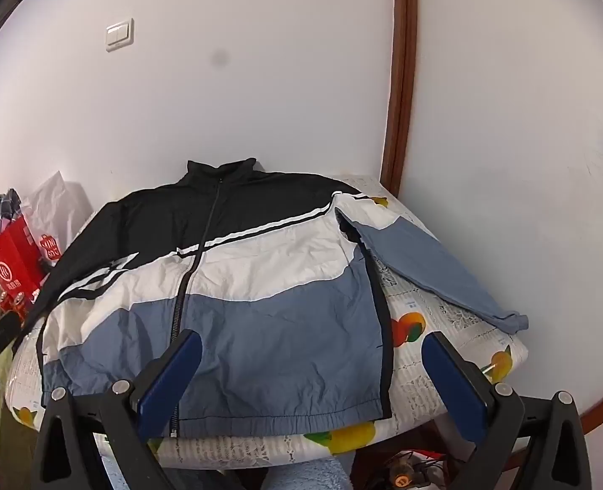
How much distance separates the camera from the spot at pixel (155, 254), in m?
about 0.449 m
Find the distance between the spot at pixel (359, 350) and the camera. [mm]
about 295 mm
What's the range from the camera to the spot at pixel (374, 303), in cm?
about 35.2 cm
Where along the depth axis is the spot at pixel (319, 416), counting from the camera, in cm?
about 23.0 cm
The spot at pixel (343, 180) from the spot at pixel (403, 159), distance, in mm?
about 204 mm
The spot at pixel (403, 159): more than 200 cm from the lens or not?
no
